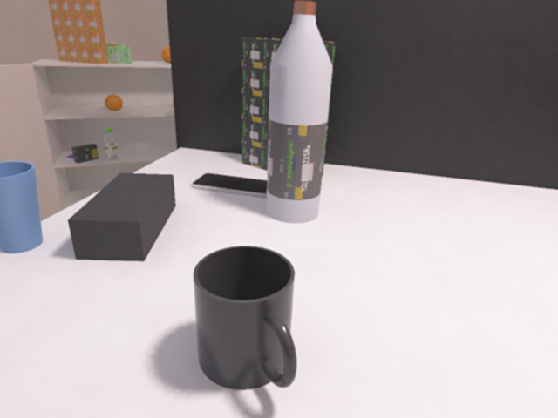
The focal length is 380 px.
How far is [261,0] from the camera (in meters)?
0.790

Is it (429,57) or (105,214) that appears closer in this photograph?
(105,214)

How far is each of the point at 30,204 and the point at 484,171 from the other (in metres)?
0.823

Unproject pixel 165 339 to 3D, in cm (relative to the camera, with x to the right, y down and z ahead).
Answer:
(-10.9, 12.4, 36.5)

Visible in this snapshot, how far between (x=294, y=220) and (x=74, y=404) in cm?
37.8

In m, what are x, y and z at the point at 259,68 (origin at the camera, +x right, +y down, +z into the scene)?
(-0.039, -0.279, 0.759)

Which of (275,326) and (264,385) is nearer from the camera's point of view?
(275,326)

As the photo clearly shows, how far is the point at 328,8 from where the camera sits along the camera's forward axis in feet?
2.511

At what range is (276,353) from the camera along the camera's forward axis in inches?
12.42

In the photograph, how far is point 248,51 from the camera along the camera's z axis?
2.506 feet

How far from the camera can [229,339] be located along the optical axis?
29.5cm

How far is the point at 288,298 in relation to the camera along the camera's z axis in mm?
304

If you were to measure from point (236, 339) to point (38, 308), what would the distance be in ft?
0.789

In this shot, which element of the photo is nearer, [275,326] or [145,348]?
[275,326]

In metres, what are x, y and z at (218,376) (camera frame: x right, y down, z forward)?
(-0.050, 0.139, 0.316)

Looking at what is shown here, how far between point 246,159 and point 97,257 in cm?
44.2

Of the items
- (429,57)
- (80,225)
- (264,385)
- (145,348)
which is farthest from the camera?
(429,57)

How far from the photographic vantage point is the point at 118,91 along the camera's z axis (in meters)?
1.716

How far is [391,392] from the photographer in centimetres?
32.0

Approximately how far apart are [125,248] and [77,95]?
1480mm

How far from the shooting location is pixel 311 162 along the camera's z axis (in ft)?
1.859

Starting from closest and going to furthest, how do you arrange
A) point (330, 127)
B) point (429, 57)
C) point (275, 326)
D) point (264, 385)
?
1. point (275, 326)
2. point (264, 385)
3. point (429, 57)
4. point (330, 127)

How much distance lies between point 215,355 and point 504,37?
0.760 metres
